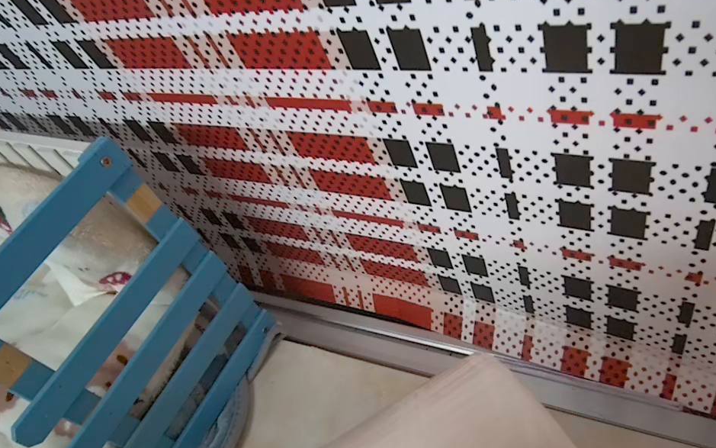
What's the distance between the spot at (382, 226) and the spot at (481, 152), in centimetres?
13.0 cm
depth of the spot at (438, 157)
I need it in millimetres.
319 mm
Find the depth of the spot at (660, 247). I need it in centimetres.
27.5 cm
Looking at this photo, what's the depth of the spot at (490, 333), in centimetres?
41.9 cm
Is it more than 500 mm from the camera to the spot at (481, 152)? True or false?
False
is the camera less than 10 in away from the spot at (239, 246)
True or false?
False
